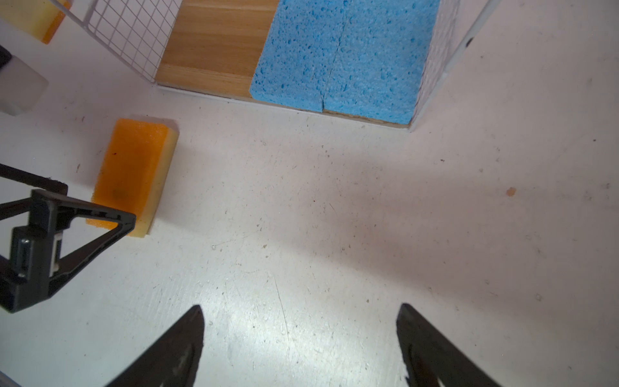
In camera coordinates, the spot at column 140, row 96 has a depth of 27.7 centimetres.
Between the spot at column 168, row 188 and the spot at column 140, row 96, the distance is 12.6 centimetres.
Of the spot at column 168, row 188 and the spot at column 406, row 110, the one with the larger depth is the spot at column 168, row 188.
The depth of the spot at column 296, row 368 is 19.0 centimetres.
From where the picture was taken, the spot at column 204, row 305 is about 21.6 centimetres away.
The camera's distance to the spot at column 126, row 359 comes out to 22.3 centimetres.
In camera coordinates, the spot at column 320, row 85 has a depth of 19.9 centimetres.
